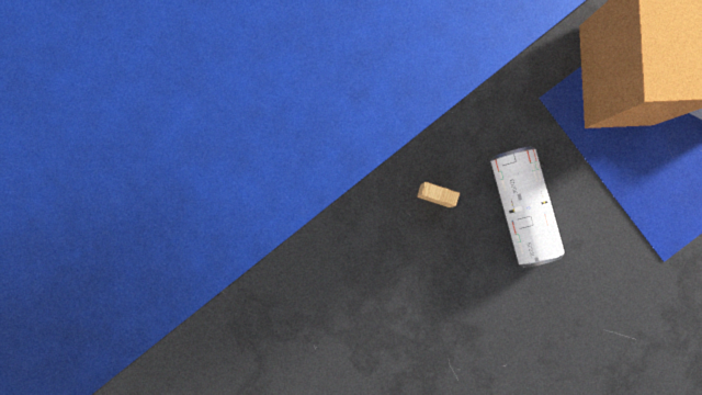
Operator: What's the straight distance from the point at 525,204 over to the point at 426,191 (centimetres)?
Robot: 11.6cm
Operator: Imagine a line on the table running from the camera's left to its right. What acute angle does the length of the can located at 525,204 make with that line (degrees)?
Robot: 75 degrees
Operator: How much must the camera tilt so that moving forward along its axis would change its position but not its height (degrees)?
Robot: 88 degrees
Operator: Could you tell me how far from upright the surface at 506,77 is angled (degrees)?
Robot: 90 degrees
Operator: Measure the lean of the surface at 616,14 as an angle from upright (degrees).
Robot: 0 degrees
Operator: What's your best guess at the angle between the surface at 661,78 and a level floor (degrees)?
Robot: 0 degrees
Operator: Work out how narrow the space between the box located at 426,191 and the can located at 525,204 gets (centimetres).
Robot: 5.0cm
